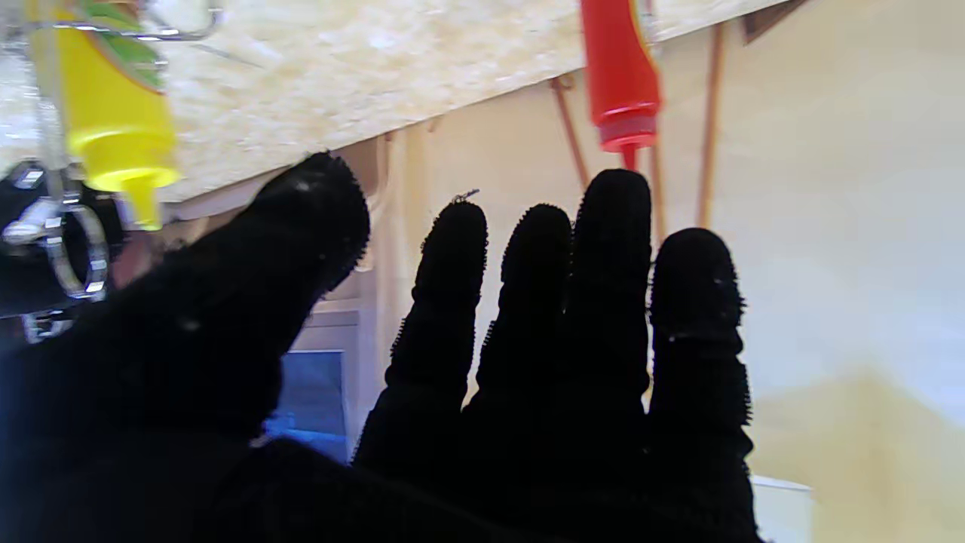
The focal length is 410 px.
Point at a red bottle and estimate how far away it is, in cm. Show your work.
Position in the image: (619, 75)
Endpoints: (588, 87), (659, 80)
Apparent size = sqrt((659 - 588)^2 + (87 - 80)^2) = 71 px
Actual size ≈ 4.4 cm
Distance = focal length * actual size / apparent size = 410 * 4.4 / 71 = 25.4 cm
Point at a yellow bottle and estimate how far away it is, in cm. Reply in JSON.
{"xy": [114, 113], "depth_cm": 19.0}
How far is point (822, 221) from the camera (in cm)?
37.8
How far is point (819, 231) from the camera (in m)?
0.379
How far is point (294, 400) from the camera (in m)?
0.665
